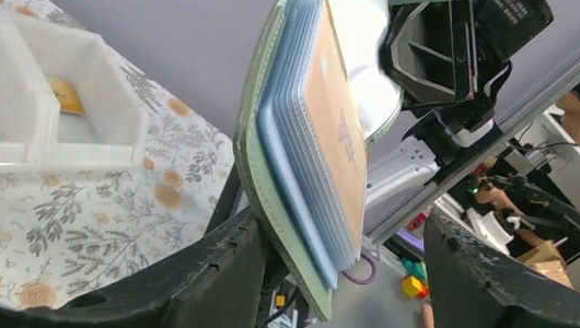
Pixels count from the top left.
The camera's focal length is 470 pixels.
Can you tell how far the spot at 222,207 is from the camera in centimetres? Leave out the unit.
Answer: 69.5
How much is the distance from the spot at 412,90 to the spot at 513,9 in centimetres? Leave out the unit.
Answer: 15.1
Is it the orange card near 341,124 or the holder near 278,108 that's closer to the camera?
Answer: holder
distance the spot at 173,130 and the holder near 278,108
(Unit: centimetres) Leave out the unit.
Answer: 64.3
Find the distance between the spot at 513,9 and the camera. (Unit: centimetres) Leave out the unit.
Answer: 33.6
